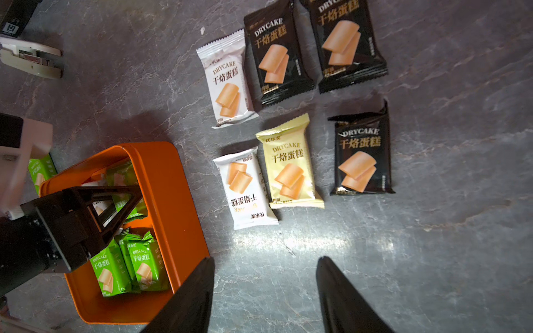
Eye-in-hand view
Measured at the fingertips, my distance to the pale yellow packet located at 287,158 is 107 mm.
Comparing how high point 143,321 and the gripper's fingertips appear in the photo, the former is lower.
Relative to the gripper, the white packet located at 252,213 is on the left.
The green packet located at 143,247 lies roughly 237 mm from the fingertips.
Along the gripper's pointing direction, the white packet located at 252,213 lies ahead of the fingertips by 97 mm.
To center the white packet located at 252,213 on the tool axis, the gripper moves 13 mm left and 48 mm down.
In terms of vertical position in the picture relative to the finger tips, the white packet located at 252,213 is further up.
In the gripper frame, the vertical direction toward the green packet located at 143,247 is down.
